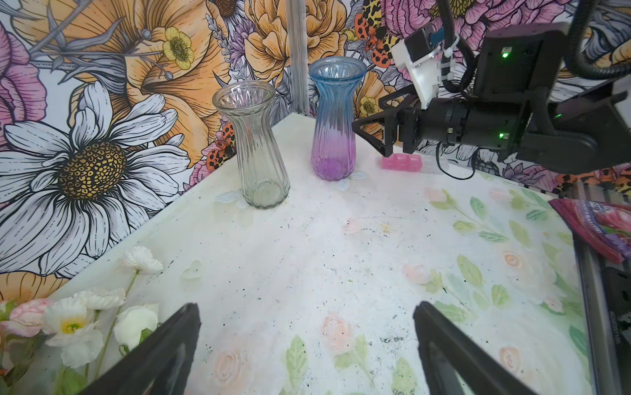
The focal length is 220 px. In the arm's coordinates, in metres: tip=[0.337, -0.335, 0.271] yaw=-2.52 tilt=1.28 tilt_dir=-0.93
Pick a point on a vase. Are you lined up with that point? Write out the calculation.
Vase: pixel (331, 80)
Where the gripper would land if it went straight down: below the picture
Error right in the picture ≈ 0.044 m
Error up in the picture ≈ 0.348 m
Picture right, in the arm's axes = (cos(yaw), sin(yaw)) = (cos(-2.52), sin(-2.52)) = (-0.813, -0.582)
Picture up, in the arm's axes = (-sin(yaw), cos(yaw)) = (0.582, -0.813)
Move = error right × picture right + error up × picture up = 0.044 × (-0.813, -0.582) + 0.348 × (0.582, -0.813) = (0.167, -0.309) m
Goal = tip + move = (0.337, -0.335) + (0.167, -0.309) = (0.504, -0.644) m
Length of the move = √(0.167² + (-0.309)²) = 0.351 m
Lined up (within 0.02 m)? 0.351 ≥ 0.02, so no
